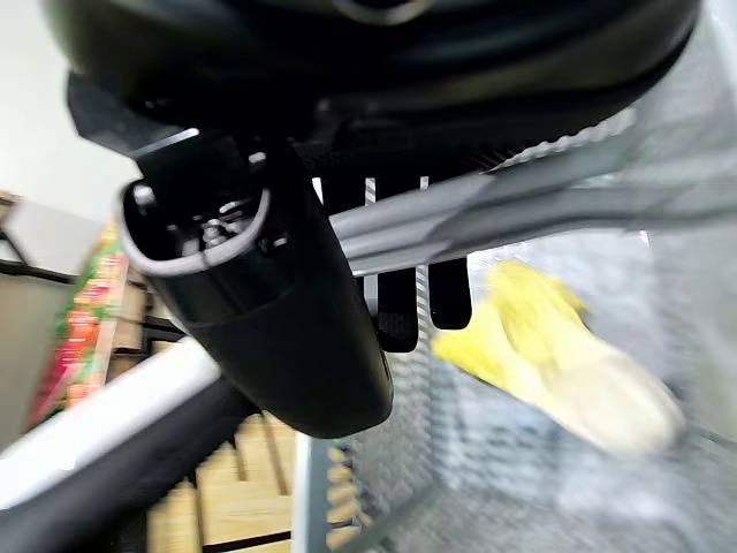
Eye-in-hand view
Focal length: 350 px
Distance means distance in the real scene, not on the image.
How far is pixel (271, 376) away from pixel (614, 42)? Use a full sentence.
The 3D distance between pixel (271, 376) and pixel (614, 42) comes to 0.078 meters.
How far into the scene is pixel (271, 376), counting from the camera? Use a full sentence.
Pixel (271, 376) appears at a camera distance of 0.072 meters.
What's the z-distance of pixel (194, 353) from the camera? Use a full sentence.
In camera coordinates, pixel (194, 353) has a depth of 0.120 meters.
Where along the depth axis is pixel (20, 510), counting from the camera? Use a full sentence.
The depth of pixel (20, 510) is 0.089 meters.
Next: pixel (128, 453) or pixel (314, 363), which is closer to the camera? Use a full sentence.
In this photo, of pixel (128, 453) and pixel (314, 363), the one closer to the camera is pixel (314, 363).
